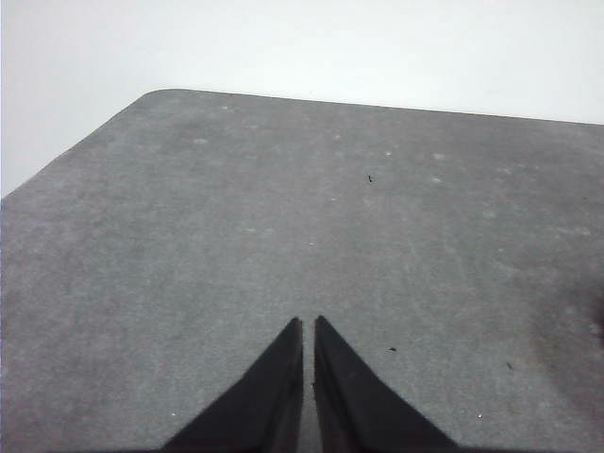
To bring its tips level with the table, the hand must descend 121 mm.
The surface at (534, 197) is 0 mm above the table.
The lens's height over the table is 213 mm.
